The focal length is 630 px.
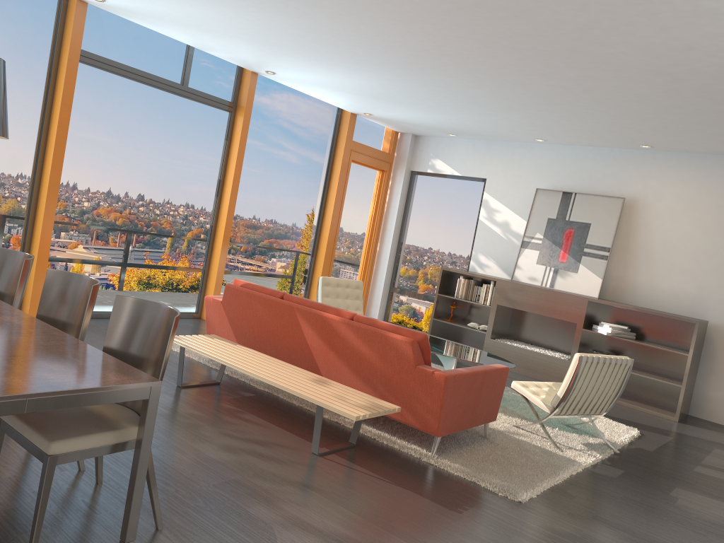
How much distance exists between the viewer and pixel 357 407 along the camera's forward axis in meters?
4.02

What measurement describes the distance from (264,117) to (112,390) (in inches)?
248

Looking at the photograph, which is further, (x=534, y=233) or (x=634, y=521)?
(x=534, y=233)

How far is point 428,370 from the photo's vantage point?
13.9 feet

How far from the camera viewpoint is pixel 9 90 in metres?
5.82

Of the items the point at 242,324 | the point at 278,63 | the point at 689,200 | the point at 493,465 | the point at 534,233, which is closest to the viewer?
the point at 493,465

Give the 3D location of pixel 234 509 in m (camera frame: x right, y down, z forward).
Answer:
(-0.64, 1.21, 3.12)

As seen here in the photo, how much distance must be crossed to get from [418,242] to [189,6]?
5.58 meters

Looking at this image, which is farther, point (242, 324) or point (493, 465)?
point (242, 324)

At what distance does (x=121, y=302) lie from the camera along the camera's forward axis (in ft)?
9.84

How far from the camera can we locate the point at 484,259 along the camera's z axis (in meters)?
9.35

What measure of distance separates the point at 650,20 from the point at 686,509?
10.8ft

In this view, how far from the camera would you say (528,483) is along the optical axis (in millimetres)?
4149

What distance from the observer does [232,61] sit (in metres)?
7.35

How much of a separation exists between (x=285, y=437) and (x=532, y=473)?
1728 mm

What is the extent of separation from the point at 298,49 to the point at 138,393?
4661 millimetres

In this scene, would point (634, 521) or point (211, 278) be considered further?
point (211, 278)

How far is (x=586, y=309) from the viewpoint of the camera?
772 cm

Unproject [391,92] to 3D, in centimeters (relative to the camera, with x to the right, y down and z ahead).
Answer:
(35, -207, 749)

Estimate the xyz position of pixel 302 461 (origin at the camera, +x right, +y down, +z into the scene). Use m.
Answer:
(-0.37, 1.22, 3.90)

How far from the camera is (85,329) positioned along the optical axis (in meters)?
3.18

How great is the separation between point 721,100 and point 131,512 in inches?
218

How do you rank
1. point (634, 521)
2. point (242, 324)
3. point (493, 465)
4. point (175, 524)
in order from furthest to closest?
1. point (242, 324)
2. point (493, 465)
3. point (634, 521)
4. point (175, 524)
